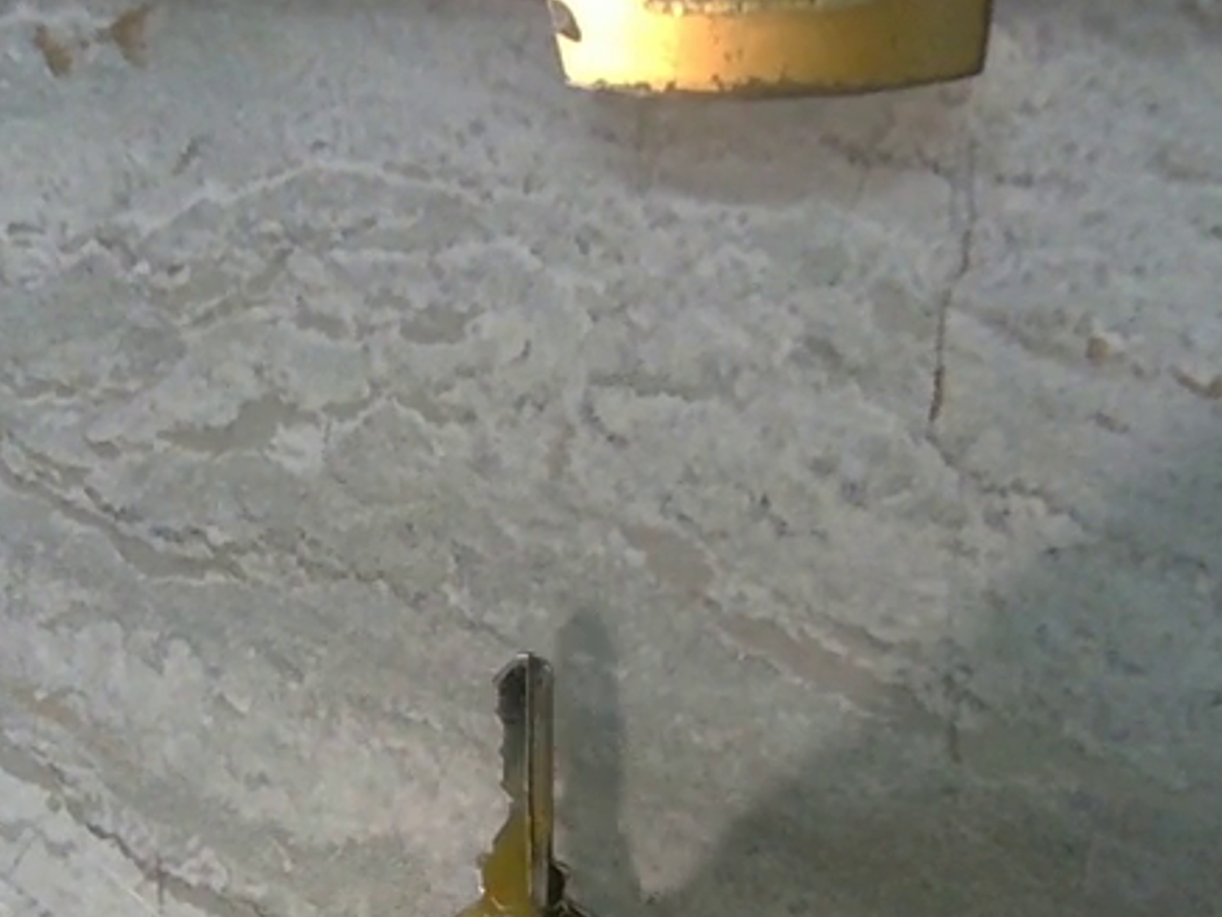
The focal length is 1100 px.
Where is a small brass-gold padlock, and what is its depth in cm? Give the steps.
Position in the image: (764, 15)
Endpoints: (552, 18), (991, 18)
Span in the image = 991 - 552 = 439 px
Physical span: about 2.9 cm
Distance = focal length * physical span / span in the image = 1100 * 2.9 / 439 = 7.3 cm
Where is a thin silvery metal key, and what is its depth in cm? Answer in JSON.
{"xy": [527, 767], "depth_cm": 9.4}
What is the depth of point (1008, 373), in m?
0.08
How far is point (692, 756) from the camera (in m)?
0.09
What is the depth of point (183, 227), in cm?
9.5
